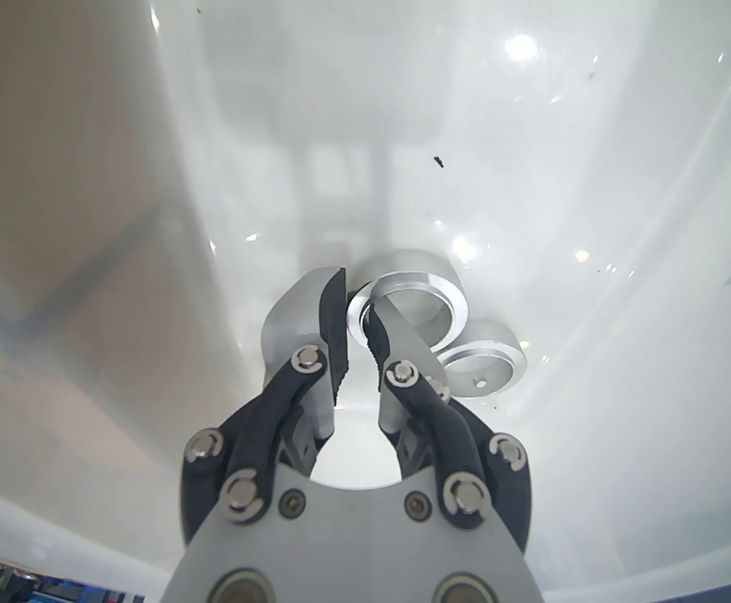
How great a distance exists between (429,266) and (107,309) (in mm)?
107

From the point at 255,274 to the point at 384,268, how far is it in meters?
0.056

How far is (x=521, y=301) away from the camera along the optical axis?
136 millimetres

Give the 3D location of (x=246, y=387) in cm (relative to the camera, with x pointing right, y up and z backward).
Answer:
(-7.3, -5.3, -17.8)

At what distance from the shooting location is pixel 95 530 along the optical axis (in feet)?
0.241

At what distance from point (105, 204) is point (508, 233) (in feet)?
0.434

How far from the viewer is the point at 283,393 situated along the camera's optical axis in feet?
0.270

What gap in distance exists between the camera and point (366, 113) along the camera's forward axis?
0.290 feet

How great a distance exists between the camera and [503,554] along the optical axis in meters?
0.053

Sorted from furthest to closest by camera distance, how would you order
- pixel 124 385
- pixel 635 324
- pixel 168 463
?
pixel 635 324 > pixel 168 463 > pixel 124 385

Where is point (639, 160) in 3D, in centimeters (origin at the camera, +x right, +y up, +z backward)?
(9.3, 4.8, -9.6)

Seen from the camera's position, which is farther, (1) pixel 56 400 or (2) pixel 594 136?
(2) pixel 594 136

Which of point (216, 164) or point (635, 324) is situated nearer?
point (216, 164)

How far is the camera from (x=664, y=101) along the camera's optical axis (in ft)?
0.276

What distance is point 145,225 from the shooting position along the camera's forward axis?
0.302 ft

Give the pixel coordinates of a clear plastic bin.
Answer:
(589, 121)

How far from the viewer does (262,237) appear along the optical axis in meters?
0.116

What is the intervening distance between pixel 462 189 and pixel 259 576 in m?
0.116

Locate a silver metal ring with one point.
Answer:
(428, 285)
